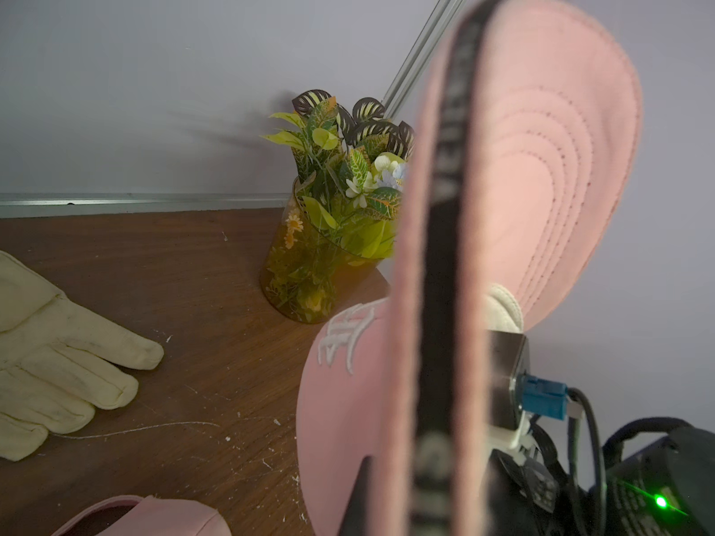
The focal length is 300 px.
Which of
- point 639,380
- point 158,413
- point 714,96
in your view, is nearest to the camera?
point 158,413

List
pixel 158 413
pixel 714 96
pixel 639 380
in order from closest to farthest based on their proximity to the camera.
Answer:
pixel 158 413 < pixel 714 96 < pixel 639 380

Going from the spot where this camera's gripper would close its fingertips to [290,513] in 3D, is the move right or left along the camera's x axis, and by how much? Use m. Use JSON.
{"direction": "left", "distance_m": 0.081}

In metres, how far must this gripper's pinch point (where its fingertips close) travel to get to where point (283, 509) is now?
0.310

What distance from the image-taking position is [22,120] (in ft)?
1.126

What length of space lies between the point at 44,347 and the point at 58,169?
20.4cm

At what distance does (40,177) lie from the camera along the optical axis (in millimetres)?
387

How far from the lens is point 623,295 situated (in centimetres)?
45.1

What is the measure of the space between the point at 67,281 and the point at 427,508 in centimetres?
44.8

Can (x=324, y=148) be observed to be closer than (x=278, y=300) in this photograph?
Yes

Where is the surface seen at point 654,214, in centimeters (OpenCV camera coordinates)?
(43.9, -7.4, 41.6)

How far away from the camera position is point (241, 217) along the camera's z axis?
0.572 m

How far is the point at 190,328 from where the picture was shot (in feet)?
1.294

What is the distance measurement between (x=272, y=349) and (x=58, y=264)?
252mm

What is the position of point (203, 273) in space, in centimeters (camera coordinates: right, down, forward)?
(-22.0, 1.0, 45.5)

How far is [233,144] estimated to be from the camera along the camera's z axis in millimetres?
496

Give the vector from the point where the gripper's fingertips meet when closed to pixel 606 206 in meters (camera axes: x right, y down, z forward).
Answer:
(0.100, -0.083, 0.034)

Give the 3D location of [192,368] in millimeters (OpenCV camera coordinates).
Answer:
(-193, 113, 366)

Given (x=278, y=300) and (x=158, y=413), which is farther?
(x=278, y=300)

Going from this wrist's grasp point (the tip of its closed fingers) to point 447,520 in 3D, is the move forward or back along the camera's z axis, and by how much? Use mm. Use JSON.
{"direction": "back", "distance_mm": 21}

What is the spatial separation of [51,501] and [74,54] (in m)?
0.377

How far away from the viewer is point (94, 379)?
1.000 feet

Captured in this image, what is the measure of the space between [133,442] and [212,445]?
0.070 m

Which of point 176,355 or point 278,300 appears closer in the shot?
point 176,355

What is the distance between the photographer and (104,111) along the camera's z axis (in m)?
0.377

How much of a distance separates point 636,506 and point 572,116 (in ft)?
0.515

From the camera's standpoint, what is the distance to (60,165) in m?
0.389
